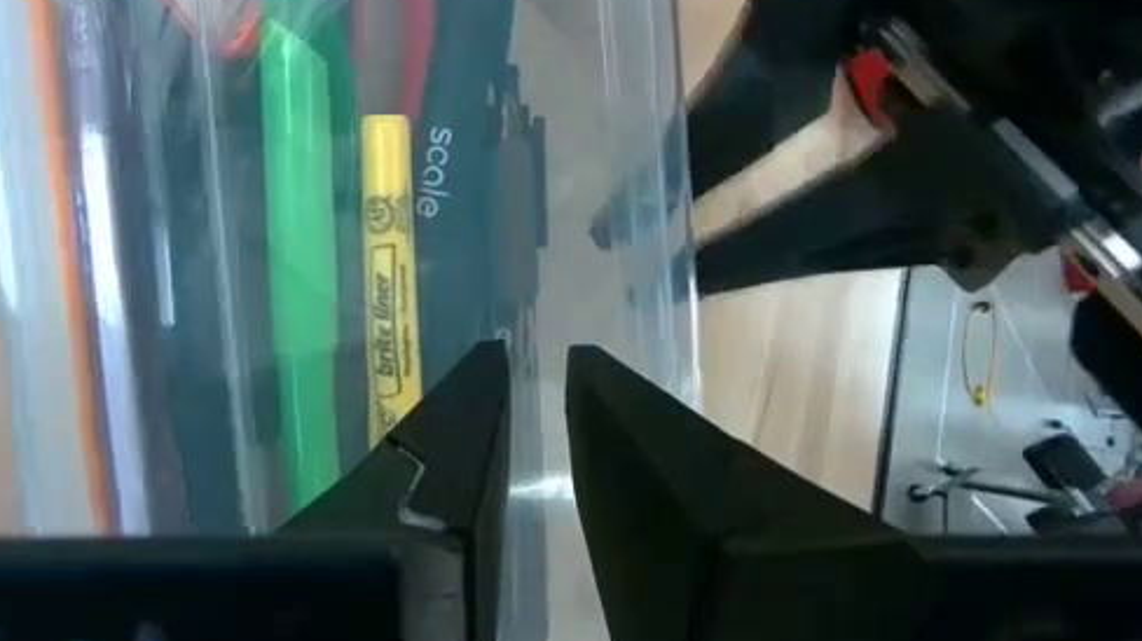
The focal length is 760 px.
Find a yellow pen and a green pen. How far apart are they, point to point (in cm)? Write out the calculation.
Yellow pen: pixel (396, 387), depth ≈ 15.7 cm
Green pen: pixel (298, 76), depth ≈ 15.1 cm
Offset in the image plane ≈ 6.6 cm
Depth offset = 15.7 - 15.1 = 0.6 cm
Total distance = √(offset in the image plane² + depth offset²) = √(6.6² + 0.6²) = 6.6 cm
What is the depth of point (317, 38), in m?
0.15
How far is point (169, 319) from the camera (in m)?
0.13
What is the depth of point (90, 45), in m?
0.13
